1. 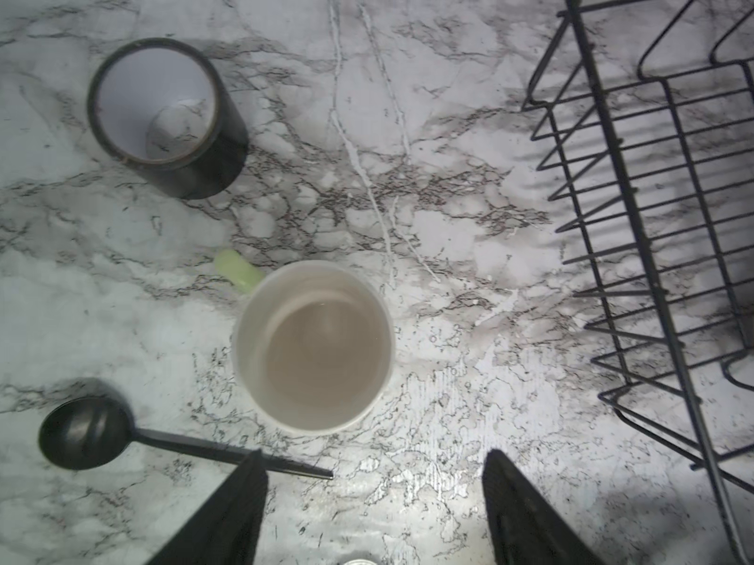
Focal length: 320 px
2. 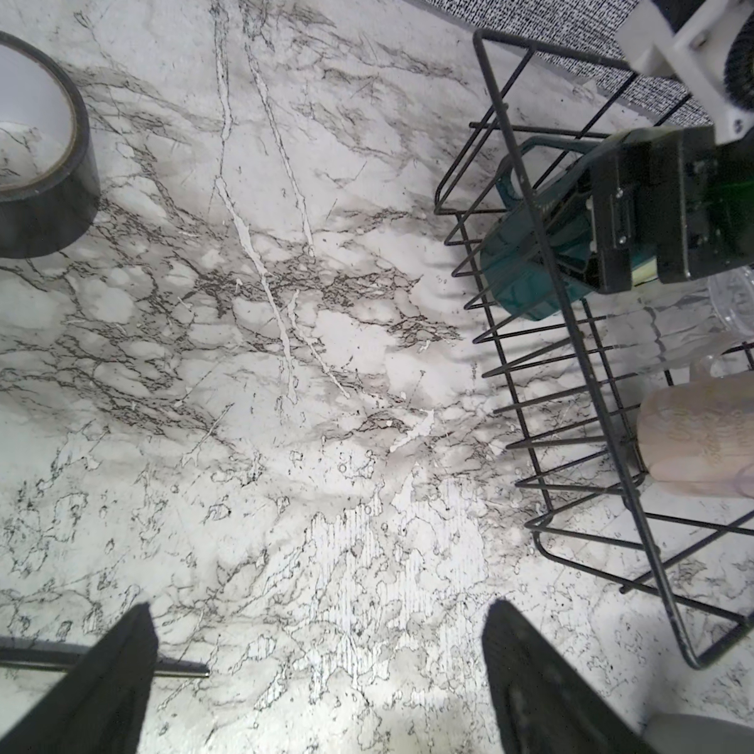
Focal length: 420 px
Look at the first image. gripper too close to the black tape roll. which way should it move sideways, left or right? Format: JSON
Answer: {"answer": "right"}
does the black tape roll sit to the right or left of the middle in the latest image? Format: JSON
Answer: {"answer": "left"}
